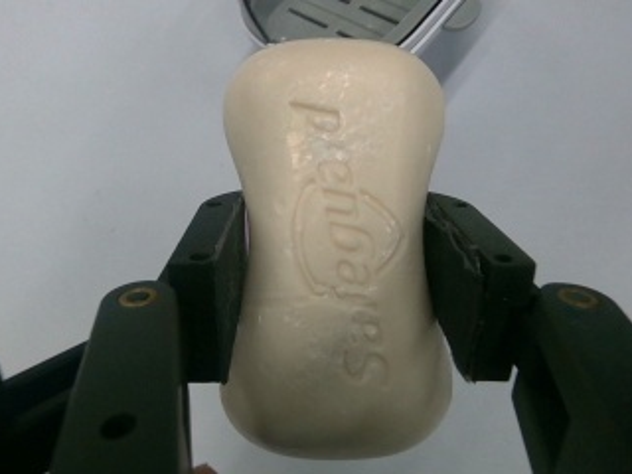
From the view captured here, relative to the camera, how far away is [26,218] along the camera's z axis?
0.716 ft

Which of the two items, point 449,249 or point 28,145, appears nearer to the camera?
point 449,249

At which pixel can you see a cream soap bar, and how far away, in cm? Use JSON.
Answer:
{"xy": [336, 257], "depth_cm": 9.1}

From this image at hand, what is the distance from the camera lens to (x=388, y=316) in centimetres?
9.1

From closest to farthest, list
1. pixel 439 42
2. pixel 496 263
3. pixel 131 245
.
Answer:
pixel 496 263 < pixel 131 245 < pixel 439 42

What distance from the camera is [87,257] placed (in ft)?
0.70

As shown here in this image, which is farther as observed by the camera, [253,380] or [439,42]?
[439,42]

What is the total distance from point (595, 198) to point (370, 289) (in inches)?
7.30

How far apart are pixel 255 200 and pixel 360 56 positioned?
0.04 meters

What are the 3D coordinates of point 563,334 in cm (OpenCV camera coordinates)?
(3.8, 1.5, 6.5)

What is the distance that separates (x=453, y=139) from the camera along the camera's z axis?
22.5 centimetres

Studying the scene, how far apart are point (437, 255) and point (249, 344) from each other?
0.148 feet

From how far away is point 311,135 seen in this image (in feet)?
0.30

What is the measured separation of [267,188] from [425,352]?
0.163 feet

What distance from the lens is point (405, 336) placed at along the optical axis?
0.09m

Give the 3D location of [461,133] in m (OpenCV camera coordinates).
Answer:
(0.076, -0.054, 0.226)

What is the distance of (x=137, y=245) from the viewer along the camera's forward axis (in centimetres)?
21.6

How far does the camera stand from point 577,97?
0.23 meters
